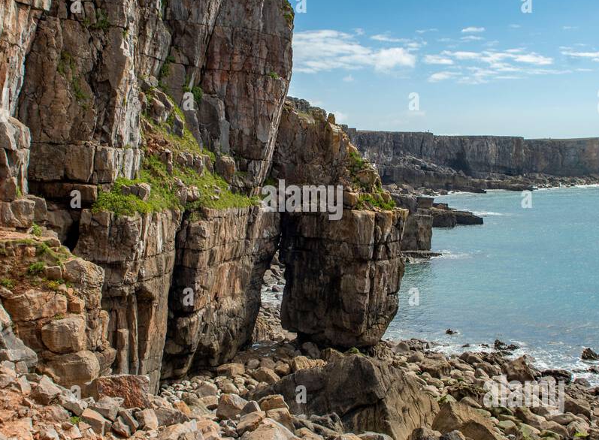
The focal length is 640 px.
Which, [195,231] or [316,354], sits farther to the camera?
[316,354]

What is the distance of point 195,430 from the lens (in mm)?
13228

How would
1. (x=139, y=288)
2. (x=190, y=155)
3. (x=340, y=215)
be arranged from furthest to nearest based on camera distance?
1. (x=340, y=215)
2. (x=190, y=155)
3. (x=139, y=288)

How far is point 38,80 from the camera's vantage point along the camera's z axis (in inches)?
1067

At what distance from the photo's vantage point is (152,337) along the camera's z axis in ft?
97.8

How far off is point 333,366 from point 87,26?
59.1 feet

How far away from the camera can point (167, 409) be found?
14173 mm

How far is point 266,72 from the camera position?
40020 mm

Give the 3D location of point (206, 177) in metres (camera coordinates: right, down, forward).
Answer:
(-5.12, -2.33, 34.99)

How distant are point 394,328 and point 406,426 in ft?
99.3

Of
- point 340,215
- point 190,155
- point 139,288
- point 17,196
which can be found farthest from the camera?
point 340,215

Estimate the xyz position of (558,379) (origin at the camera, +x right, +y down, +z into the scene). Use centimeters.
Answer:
(1701, 1048, 4145)

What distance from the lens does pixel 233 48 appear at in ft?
129

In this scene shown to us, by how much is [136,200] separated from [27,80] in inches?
262

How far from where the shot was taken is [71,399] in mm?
13036

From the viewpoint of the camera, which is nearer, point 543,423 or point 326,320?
point 543,423

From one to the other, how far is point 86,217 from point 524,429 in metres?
21.8

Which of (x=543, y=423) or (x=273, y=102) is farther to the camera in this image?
(x=273, y=102)

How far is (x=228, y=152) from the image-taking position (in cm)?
3925

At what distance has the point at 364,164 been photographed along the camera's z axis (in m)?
43.5

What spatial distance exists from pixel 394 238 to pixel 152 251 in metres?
18.6

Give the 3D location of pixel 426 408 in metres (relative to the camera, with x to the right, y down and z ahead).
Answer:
(5.11, 7.61, 25.42)

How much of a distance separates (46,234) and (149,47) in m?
17.1
